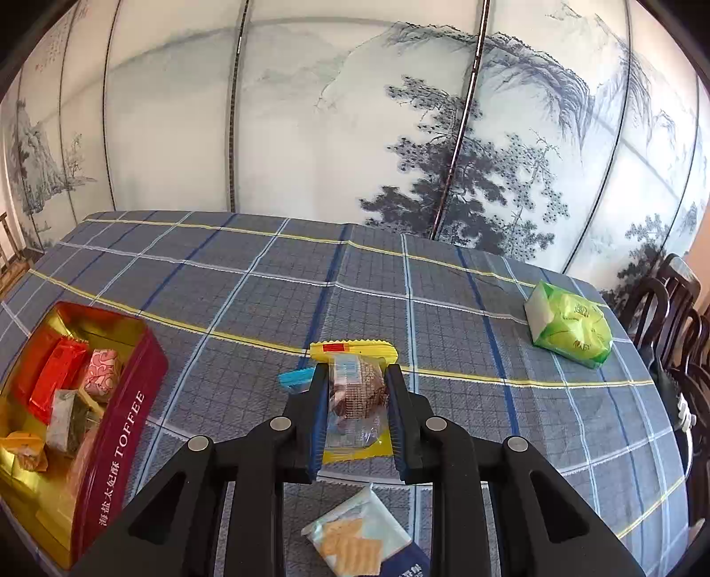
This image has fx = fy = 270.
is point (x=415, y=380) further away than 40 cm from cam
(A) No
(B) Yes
A
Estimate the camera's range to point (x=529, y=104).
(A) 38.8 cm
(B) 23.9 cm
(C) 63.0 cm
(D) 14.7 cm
A
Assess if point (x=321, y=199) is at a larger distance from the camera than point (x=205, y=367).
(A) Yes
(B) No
A
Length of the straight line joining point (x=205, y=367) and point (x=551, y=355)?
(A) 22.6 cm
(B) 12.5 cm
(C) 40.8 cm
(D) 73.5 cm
C
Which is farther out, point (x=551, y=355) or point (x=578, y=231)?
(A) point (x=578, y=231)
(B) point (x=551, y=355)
A
